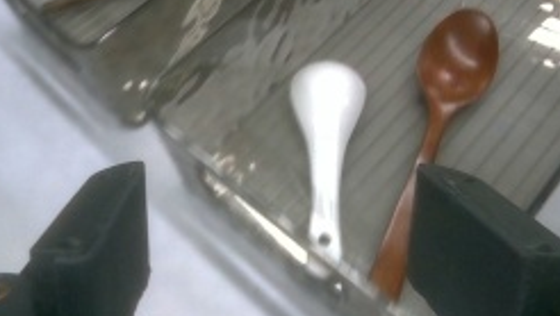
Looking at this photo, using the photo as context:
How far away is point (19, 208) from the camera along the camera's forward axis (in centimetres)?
28.0

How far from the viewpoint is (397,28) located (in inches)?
12.64

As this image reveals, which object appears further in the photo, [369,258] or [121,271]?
[369,258]

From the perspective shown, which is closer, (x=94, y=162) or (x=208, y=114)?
(x=208, y=114)

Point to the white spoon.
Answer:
(326, 142)

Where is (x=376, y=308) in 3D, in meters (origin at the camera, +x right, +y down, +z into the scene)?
(0.033, 0.053, 0.176)

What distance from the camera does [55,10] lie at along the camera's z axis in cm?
35.4

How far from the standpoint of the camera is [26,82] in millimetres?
328

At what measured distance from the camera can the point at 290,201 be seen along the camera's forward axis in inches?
10.54

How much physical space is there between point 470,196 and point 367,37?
9.71 inches

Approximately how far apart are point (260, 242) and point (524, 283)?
0.584 feet

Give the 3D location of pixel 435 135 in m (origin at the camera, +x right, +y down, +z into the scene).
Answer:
(0.080, -0.012, 0.265)

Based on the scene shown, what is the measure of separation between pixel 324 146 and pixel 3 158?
0.201 metres

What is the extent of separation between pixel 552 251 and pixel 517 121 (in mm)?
230

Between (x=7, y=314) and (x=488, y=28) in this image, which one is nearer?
(x=7, y=314)

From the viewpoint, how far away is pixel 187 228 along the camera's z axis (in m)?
0.265

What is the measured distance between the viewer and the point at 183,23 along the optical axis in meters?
0.271

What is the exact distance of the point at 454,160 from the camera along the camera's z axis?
0.272 metres
